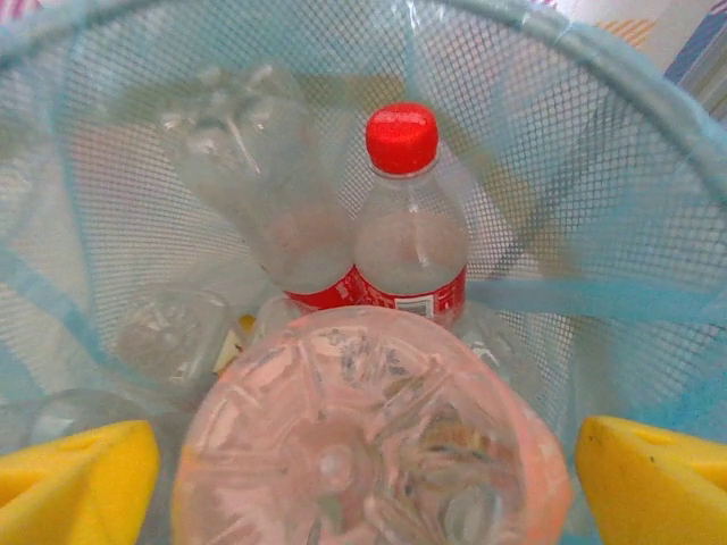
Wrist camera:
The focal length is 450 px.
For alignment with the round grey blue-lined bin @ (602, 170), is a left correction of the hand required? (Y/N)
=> N
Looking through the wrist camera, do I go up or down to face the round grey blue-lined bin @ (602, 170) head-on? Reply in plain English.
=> Up, toward the round grey blue-lined bin @ (602, 170).
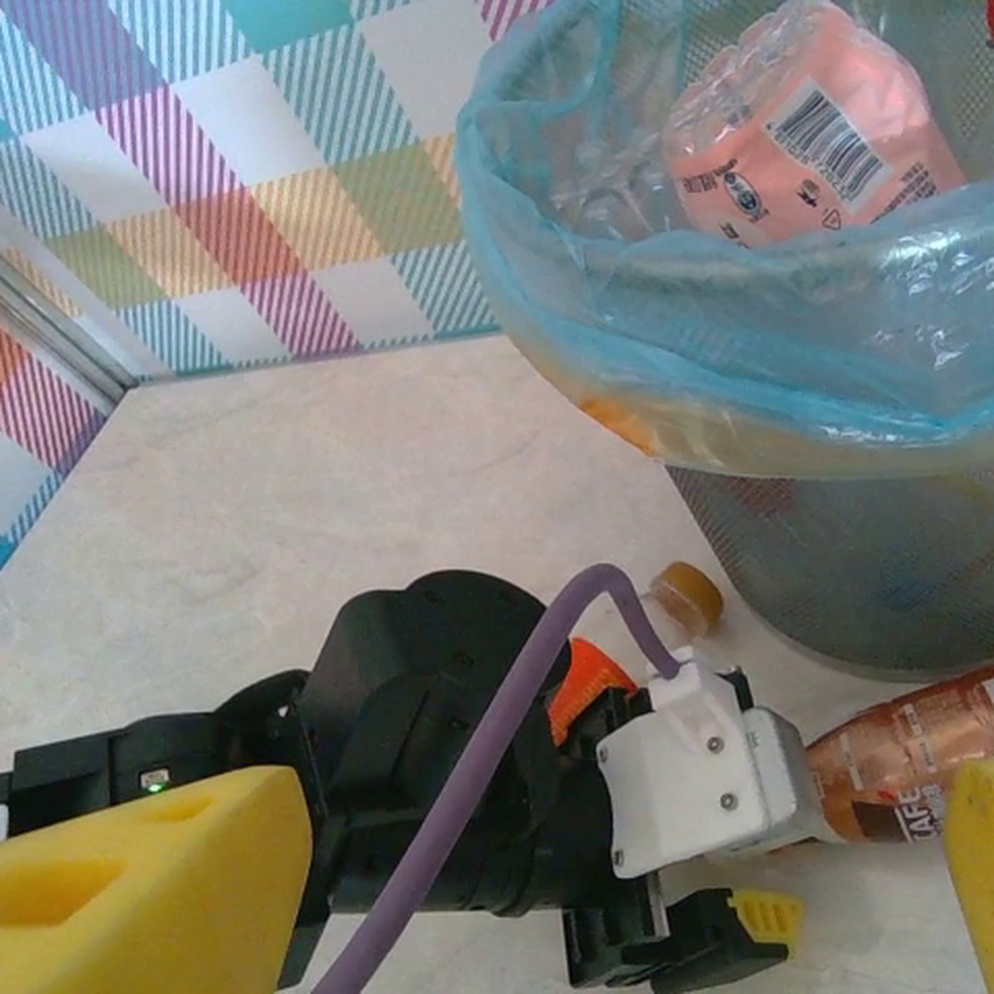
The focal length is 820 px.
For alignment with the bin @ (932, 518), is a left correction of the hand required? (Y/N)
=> N
